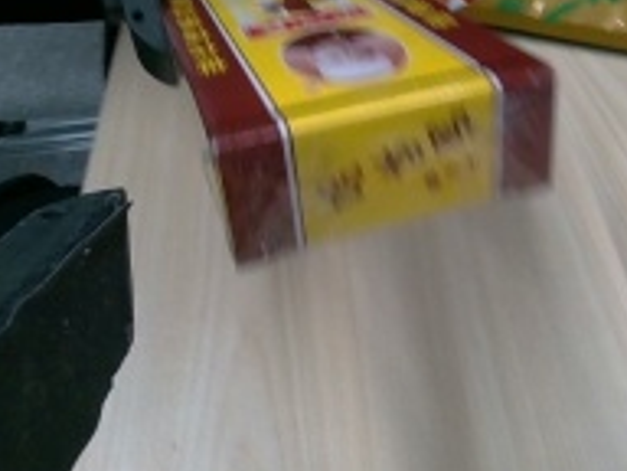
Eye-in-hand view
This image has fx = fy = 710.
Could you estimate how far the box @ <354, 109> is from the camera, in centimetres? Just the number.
11.4
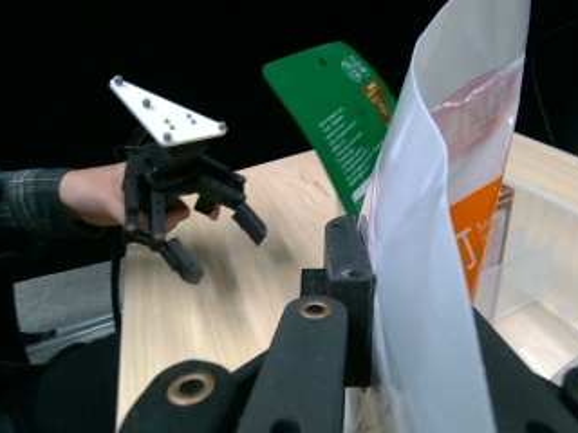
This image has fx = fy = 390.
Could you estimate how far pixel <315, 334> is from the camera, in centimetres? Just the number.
6.5
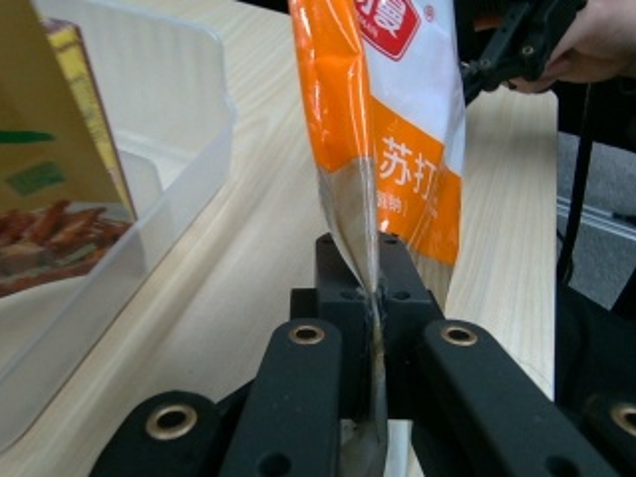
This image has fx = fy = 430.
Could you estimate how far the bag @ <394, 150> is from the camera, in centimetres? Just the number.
13.0
